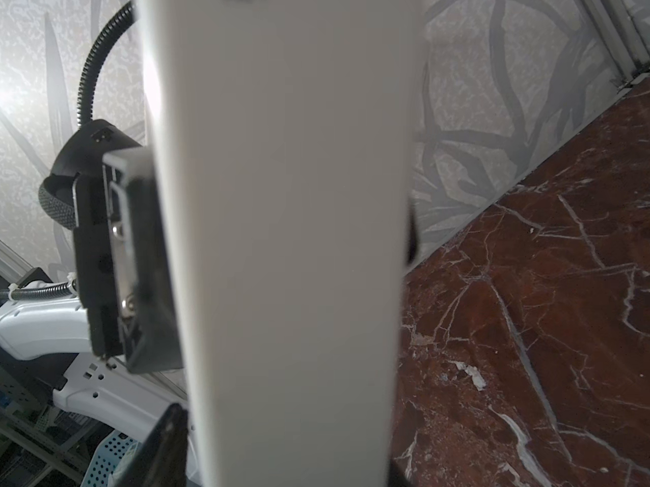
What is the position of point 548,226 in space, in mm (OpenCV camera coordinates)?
(287, -24, 528)

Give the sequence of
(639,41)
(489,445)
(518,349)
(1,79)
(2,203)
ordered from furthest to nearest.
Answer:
(639,41) → (2,203) → (1,79) → (518,349) → (489,445)

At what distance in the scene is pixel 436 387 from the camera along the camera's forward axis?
1.548ft

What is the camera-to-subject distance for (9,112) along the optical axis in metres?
0.50

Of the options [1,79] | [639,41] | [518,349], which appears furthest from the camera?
[639,41]

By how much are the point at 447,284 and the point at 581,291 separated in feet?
0.52

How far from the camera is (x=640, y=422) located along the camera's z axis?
1.124 feet

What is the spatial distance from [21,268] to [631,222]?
37.44 inches

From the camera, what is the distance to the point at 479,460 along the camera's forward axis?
38.9cm

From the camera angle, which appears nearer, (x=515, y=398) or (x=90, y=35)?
(x=515, y=398)

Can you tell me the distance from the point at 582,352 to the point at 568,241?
0.476ft

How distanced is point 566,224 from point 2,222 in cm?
93.1

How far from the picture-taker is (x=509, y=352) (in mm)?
446

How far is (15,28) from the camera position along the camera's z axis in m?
0.46

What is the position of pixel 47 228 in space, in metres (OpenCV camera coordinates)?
(-0.544, -0.027, 0.581)

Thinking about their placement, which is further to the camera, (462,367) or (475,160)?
(475,160)

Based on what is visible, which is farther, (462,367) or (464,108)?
(464,108)

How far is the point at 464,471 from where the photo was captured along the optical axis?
0.39 meters

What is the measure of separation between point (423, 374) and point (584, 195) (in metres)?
0.30

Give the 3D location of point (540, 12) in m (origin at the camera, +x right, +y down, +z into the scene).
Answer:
(0.336, -0.352, 0.616)

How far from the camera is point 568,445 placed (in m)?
0.36

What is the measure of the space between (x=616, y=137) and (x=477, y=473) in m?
0.46

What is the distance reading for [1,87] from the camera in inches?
18.95
